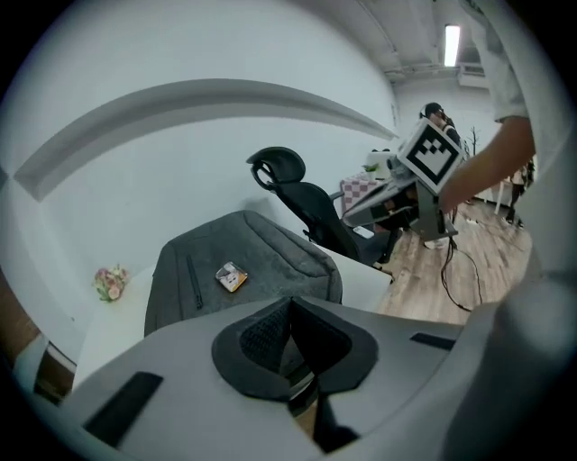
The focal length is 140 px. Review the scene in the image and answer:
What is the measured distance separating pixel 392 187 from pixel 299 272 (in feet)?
0.611

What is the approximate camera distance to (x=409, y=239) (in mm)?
1319

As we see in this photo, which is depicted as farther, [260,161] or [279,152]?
[260,161]

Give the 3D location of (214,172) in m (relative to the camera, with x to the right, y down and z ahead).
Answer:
(-0.409, -0.313, 0.651)

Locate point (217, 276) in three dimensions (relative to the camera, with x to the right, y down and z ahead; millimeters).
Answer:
(-142, 93, 243)

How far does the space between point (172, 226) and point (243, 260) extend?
1.949 feet

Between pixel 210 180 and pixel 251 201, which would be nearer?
pixel 210 180

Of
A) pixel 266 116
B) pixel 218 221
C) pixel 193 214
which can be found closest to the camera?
pixel 218 221

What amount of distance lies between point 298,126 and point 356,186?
0.809 meters

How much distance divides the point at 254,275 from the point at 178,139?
763 millimetres

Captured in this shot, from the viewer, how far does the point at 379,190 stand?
7.64 inches

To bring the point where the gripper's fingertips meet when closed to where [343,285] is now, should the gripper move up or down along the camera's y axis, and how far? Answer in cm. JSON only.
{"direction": "down", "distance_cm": 4.7}

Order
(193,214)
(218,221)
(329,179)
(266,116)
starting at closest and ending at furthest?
1. (218,221)
2. (193,214)
3. (266,116)
4. (329,179)

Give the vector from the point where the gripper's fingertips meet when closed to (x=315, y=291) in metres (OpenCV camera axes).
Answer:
(0.028, 0.031, 0.065)

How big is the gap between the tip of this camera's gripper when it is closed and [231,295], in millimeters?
156

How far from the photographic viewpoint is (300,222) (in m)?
1.150

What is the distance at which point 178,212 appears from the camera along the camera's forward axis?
582mm

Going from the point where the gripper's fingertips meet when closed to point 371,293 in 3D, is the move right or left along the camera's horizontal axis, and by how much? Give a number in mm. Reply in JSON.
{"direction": "right", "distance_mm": 128}

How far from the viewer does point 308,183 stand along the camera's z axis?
15.27 inches

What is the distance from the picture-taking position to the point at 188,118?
0.481m

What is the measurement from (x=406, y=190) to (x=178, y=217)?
33.24 inches

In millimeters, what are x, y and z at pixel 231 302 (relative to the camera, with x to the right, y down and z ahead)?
(-94, 117, 194)

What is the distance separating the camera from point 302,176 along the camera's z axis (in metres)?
0.435

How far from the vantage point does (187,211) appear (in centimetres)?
61.1

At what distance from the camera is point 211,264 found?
0.275 metres

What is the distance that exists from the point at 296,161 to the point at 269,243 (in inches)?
11.42
